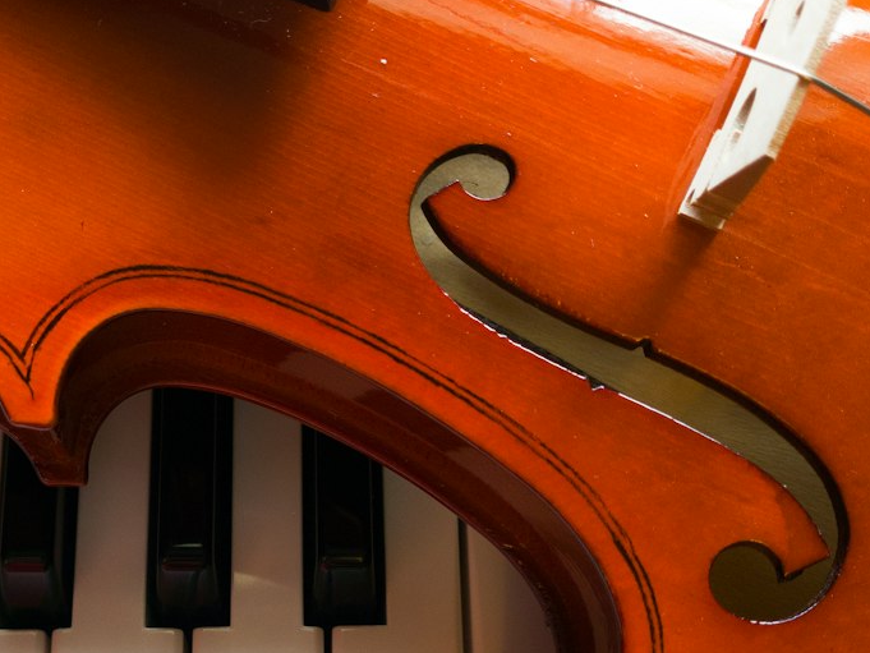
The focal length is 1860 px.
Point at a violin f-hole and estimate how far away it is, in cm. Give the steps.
Pixel: (636, 380)
Edges: (422, 176), (831, 582)
Span in the image = sqrt((831 - 422)**2 + (582 - 176)**2) = 576 px
Actual span ~ 8.0 cm
Distance = focal length * actual span / span in the image = 1860 * 8.0 / 576 = 25.8 cm
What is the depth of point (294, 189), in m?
0.268
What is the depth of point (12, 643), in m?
0.297
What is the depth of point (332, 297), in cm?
26.6
